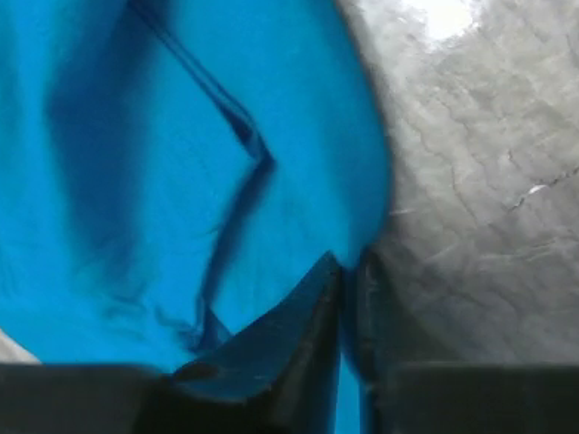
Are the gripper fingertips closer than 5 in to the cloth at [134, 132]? yep
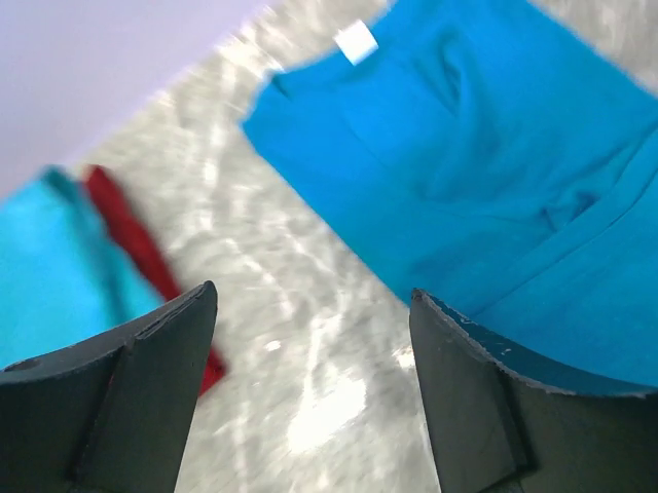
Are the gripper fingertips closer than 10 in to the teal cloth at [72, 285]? yep
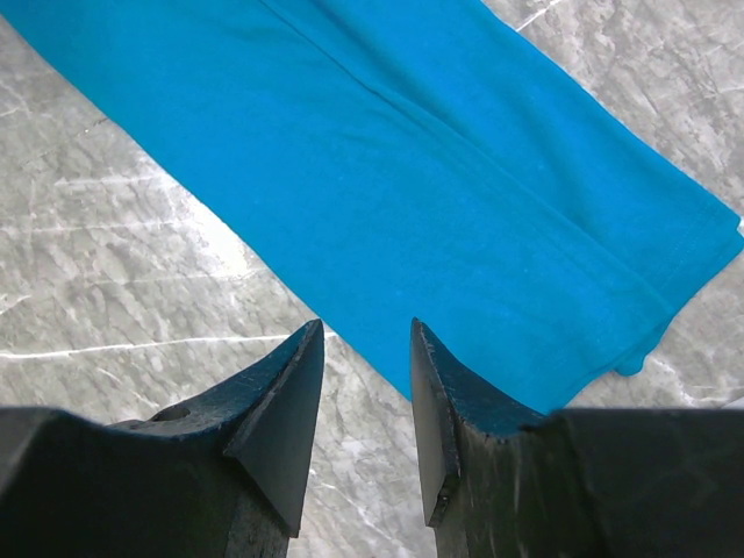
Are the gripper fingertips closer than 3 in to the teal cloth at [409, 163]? nope
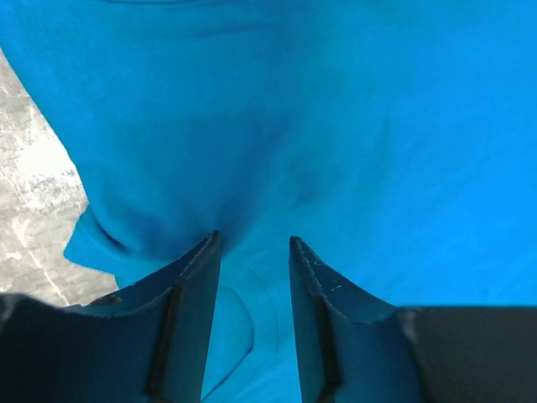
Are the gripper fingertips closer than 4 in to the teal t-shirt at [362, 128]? yep
